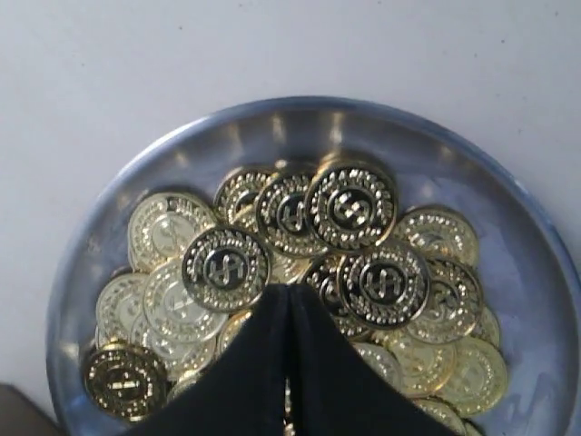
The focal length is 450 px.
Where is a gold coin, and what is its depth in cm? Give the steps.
Location: (477, 385)
Endpoints: (462, 416), (490, 344)
Size in the image = √((490 − 462)² + (416 − 344)²) = 77 px
Real size ≈ 3.1 cm
Distance = focal length × real size ÷ size in the image = 450 × 3.1 ÷ 77 = 18.1 cm
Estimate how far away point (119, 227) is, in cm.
17.1
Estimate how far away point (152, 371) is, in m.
0.18
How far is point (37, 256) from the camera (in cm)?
18.5
